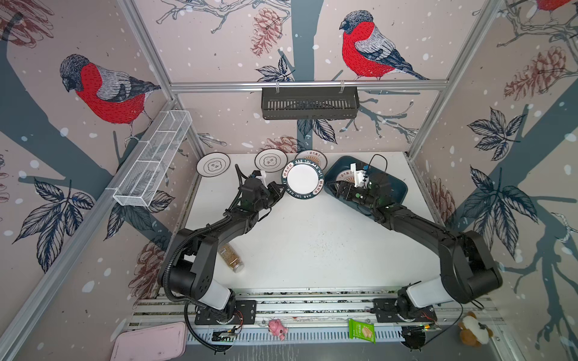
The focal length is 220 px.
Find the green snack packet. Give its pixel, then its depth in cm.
(363, 331), 69.6 cm
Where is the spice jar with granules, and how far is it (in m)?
(232, 260), 0.817 m
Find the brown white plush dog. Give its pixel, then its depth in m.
(473, 334), 0.680 m
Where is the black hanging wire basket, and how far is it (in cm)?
(341, 103), 95.2 cm
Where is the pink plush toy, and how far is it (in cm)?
(275, 327), 69.5 cm
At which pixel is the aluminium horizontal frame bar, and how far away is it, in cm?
(174, 84), 93.8 cm
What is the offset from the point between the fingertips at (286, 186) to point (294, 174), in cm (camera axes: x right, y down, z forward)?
3.4, -4.9, 2.8
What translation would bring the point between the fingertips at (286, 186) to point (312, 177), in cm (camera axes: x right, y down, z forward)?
10.6, -3.5, 2.8
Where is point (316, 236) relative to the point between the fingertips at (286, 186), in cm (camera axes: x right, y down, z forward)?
12.7, 21.3, 3.7
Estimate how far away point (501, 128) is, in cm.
69.4
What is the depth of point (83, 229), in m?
0.56
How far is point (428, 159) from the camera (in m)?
1.12
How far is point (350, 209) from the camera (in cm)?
99.7
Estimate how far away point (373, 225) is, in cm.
95.6
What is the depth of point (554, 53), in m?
0.55
